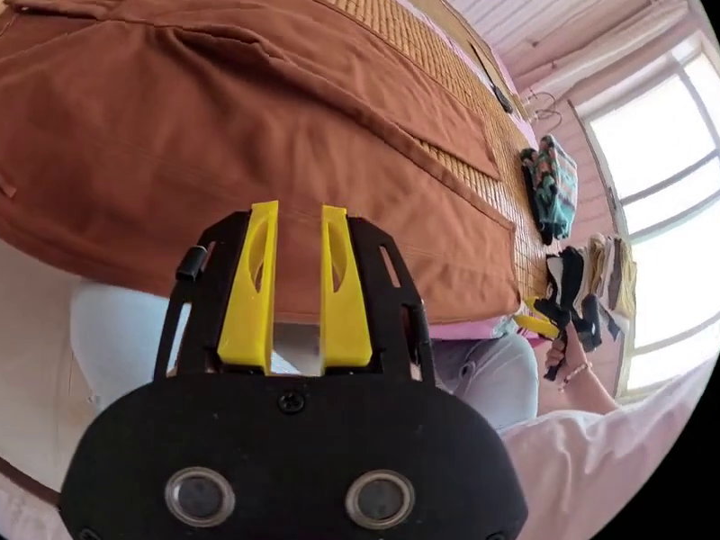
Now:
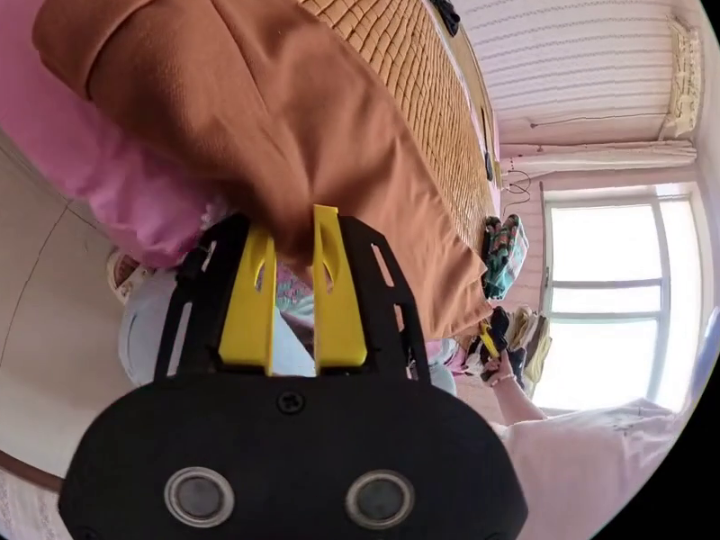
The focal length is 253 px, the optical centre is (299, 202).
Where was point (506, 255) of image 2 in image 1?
[553, 182]
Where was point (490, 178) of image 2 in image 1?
[509, 111]
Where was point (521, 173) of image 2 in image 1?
[546, 97]
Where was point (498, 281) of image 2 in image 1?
[555, 216]
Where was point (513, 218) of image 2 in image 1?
[546, 139]
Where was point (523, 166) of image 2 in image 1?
[544, 90]
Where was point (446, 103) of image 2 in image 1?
[407, 43]
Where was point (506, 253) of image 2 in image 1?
[552, 180]
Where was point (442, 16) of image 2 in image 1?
out of view
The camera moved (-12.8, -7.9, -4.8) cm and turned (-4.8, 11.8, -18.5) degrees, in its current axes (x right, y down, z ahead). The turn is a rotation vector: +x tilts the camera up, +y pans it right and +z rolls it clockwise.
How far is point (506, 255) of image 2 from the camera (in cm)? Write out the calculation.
Same point in image 1: (553, 182)
Lens distortion: too large to triangulate
Estimated depth ~ 77.1 cm
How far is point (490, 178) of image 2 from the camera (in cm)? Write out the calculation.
Same point in image 1: (509, 111)
Lens distortion: too large to triangulate
Estimated depth ~ 105.2 cm
